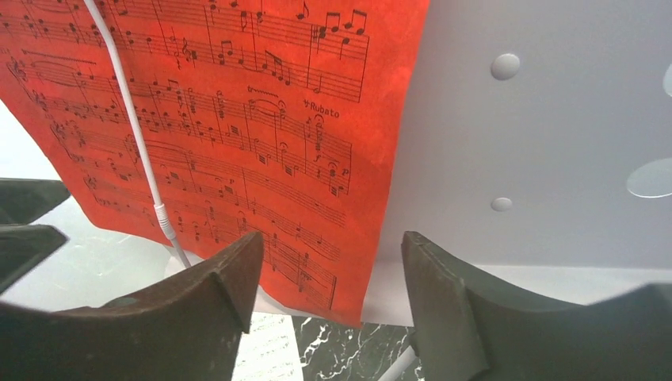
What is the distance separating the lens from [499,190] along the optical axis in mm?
143

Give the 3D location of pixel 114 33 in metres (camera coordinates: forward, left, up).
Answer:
(0.133, 0.087, 0.063)

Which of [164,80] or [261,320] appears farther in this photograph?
[261,320]

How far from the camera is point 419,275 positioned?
11.9 cm

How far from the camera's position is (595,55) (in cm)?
9.9

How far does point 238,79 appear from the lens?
0.129m

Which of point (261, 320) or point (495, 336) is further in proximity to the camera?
point (261, 320)

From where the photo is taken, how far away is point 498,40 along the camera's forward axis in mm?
103

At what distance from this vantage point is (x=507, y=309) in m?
0.061

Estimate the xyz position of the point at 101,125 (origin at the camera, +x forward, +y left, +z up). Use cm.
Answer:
(17.2, 11.9, 3.4)

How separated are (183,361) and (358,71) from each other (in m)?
0.088

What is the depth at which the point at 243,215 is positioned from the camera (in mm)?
181

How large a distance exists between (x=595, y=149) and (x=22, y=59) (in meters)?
0.241

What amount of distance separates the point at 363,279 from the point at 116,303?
103 millimetres

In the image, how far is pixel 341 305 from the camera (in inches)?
6.89

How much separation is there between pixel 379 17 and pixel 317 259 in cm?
11.0

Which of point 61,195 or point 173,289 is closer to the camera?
point 173,289
